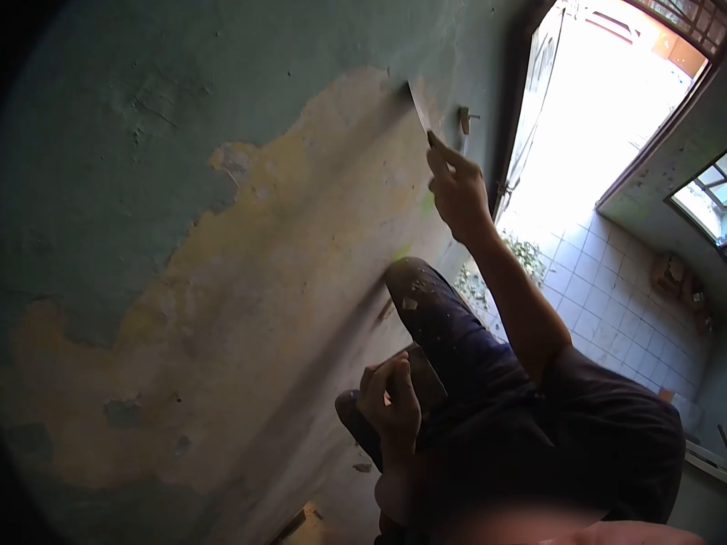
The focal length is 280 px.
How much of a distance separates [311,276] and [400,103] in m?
0.279

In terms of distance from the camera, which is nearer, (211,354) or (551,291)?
(211,354)

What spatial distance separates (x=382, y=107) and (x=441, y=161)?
0.348 feet

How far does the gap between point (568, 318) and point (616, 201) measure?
102.4 cm

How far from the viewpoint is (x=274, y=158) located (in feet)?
0.778

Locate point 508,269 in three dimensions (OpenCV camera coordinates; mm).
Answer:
(180, -4, 317)

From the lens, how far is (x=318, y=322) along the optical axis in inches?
19.75

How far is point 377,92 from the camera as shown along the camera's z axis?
0.294m

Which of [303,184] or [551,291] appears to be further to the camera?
[551,291]

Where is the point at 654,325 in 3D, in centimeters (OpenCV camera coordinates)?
(239.5, 45.2, 133.3)

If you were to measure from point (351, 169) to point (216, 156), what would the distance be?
198mm

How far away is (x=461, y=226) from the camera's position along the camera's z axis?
32.8 centimetres

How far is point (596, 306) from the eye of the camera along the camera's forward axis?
65.05 inches

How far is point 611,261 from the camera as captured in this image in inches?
64.92

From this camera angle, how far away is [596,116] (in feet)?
5.687

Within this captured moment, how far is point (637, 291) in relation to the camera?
1.510 meters

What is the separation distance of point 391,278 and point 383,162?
0.311 metres

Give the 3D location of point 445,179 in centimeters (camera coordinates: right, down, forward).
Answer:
(9.7, -11.3, 31.5)

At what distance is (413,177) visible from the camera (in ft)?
1.696

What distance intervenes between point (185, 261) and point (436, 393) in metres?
0.358
